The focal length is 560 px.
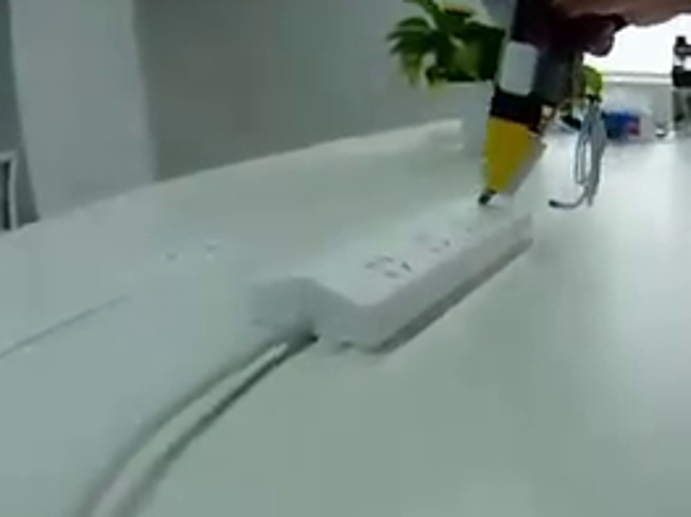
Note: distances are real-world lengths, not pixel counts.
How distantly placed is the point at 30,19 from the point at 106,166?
2.907ft

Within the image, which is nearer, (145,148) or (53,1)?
(53,1)

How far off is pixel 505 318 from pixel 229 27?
124.13 inches

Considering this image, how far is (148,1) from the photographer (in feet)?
10.90

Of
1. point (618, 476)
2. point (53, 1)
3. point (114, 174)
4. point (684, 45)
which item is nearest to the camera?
point (618, 476)

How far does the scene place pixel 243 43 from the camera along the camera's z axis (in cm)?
297.7

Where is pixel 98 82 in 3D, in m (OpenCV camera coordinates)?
(-1.286, -0.921, 2.592)

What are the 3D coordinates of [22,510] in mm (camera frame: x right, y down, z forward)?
(-120, 89, 164)

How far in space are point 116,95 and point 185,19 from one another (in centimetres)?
81.9

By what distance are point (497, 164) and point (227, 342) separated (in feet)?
0.67

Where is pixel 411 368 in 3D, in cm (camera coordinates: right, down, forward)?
(2.9, 4.8, 24.0)

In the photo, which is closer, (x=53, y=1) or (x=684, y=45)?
(x=684, y=45)

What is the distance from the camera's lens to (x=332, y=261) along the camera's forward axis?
294 mm

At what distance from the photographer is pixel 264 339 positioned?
278 mm

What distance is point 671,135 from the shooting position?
1.03 m

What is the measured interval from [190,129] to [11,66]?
4.389ft

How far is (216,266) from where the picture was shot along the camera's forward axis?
0.43 meters

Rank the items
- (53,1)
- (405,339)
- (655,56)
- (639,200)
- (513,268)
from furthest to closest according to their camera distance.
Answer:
(53,1), (655,56), (639,200), (513,268), (405,339)

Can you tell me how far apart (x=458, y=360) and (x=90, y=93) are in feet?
9.31

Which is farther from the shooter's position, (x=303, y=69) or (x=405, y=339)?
(x=303, y=69)

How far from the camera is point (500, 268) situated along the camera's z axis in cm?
35.0

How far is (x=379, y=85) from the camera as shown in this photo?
2592mm

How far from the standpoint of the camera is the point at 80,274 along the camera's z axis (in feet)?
1.53
